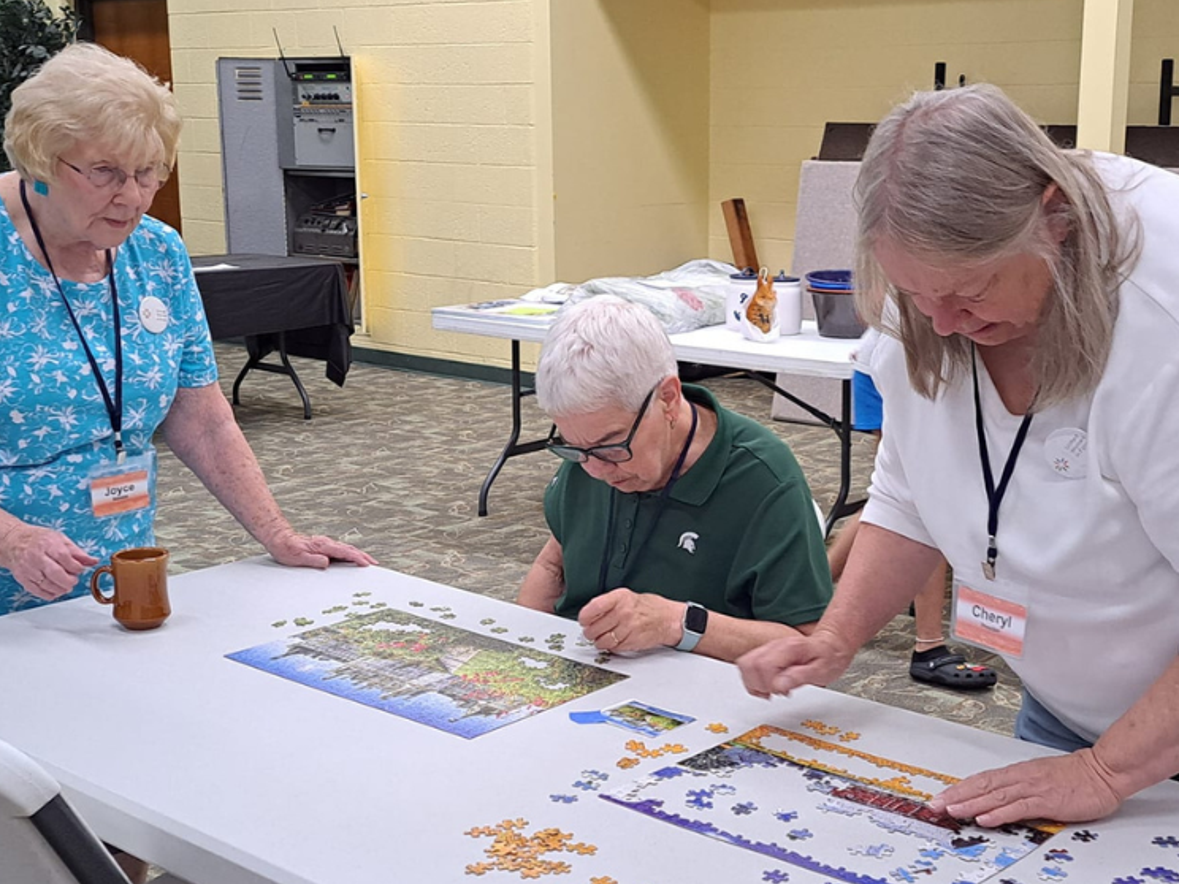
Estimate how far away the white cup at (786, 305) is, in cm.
470.3
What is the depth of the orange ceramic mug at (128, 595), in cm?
204.1
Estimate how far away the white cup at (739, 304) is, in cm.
476.2
